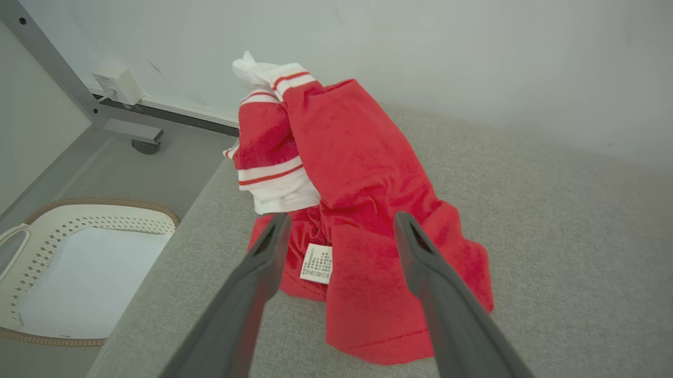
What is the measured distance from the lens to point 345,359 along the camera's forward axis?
152 millimetres

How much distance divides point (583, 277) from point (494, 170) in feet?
0.33

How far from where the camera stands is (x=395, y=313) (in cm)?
14.1

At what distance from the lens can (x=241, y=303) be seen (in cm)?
6.4

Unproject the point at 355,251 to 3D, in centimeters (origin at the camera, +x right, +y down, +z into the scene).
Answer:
(1.1, 4.0, 15.1)

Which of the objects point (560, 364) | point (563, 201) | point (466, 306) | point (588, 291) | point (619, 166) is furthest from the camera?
point (619, 166)

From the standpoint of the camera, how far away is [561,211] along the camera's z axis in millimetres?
208

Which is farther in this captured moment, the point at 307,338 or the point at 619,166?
the point at 619,166

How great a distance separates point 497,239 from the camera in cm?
19.2

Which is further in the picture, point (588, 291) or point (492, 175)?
point (492, 175)

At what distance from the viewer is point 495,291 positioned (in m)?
0.17

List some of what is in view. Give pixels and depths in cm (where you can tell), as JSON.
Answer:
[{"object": "garment", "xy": [363, 168]}, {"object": "caster", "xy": [144, 144]}, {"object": "white perforated basket", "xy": [79, 210]}, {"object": "white care label", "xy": [316, 264], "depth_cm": 16.3}]

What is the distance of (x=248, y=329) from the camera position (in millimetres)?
64

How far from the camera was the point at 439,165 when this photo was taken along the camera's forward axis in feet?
0.77

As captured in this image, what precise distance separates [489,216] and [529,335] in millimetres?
83

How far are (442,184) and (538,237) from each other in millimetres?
80

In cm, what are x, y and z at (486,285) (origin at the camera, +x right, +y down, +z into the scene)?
(8.8, 6.0, 14.9)
